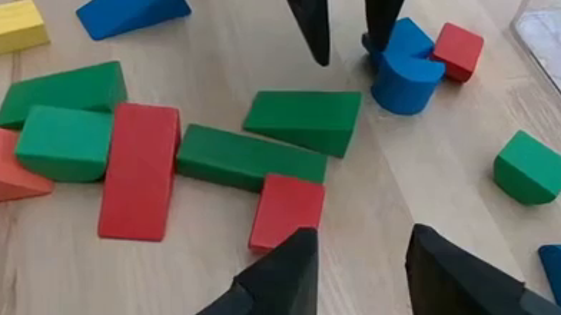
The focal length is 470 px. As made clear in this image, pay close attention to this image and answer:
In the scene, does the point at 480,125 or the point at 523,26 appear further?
the point at 523,26

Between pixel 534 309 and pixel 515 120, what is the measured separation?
0.265m

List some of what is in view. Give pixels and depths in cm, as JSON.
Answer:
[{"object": "central blocks", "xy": [221, 153], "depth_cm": 23.9}]

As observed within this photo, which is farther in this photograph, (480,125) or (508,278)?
(480,125)

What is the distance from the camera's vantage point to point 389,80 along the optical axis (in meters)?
0.272

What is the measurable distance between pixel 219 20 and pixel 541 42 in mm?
243

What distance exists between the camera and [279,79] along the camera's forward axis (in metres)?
0.291

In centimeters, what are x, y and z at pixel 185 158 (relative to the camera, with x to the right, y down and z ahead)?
(-4.6, 0.0, 23.6)

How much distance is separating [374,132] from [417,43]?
0.067 metres

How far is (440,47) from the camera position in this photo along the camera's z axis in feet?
0.968

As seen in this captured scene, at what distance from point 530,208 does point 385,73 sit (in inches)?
4.53

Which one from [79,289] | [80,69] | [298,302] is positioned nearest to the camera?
[298,302]

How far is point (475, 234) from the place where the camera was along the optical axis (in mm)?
243

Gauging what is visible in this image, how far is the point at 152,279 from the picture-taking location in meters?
0.213

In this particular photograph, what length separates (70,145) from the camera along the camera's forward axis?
0.736 feet

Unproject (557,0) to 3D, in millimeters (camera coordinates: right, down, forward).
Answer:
(194, -110, 308)

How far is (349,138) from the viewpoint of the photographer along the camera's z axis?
0.252 metres

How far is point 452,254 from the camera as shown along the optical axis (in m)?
0.086
